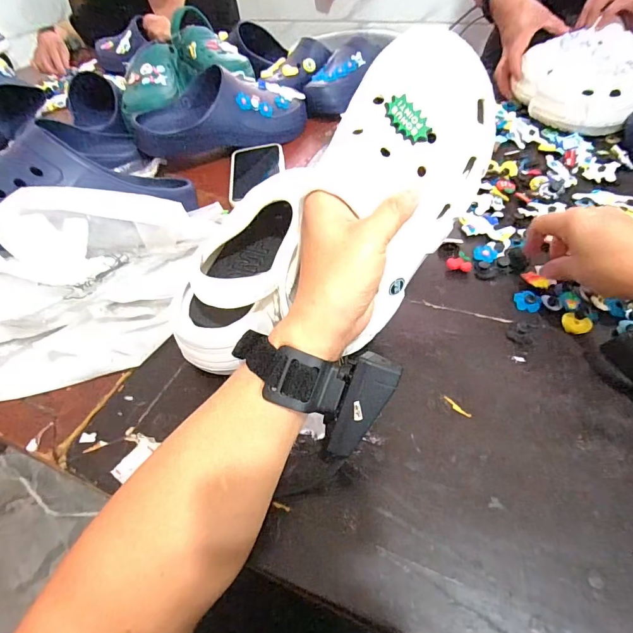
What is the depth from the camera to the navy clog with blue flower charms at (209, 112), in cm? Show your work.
Edge pixels: (131, 127), (305, 100)
Actual span across the line of sight ≈ 28.7 cm
Apparent span = √((305 − 131)² + (127 − 100)²) = 176 px
Focal length ≈ 400 px
Distance from the camera = focal length × actual span ÷ apparent span = 400 × 28.7 ÷ 176 = 65.2 cm
